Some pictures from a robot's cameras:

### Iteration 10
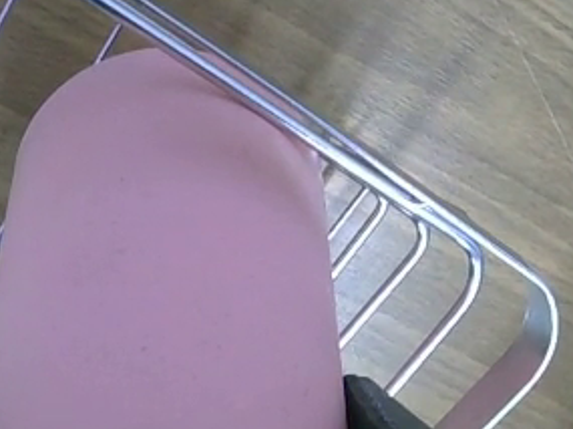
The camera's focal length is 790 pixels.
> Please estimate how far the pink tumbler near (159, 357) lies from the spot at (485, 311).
About 23.2 centimetres
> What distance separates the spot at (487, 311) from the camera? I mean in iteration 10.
About 31.8 centimetres
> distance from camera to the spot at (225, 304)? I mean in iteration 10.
About 11.8 centimetres

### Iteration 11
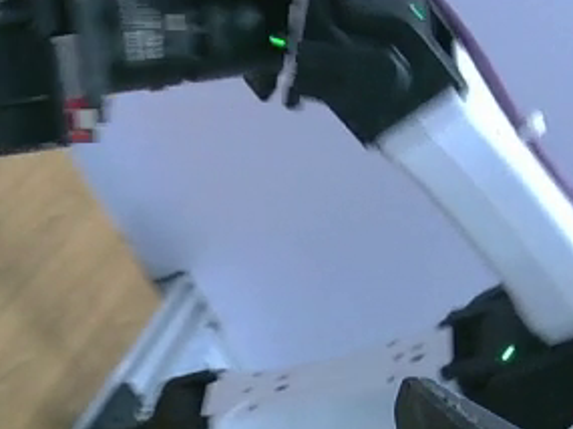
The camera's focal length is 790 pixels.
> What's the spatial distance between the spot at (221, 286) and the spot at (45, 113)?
About 58.7 centimetres
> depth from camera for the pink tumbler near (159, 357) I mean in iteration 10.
About 10.7 centimetres
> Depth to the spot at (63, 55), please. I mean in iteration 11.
About 36.3 centimetres
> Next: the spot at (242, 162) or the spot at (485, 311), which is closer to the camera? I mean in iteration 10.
The spot at (242, 162)
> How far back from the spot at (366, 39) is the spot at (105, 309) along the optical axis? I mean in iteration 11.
About 40.6 centimetres
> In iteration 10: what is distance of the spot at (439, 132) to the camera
About 28.7 centimetres
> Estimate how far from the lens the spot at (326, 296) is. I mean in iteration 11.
About 92.4 centimetres
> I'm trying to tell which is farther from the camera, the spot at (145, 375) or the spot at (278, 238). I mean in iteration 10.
The spot at (278, 238)
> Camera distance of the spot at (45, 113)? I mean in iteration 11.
About 37.8 centimetres
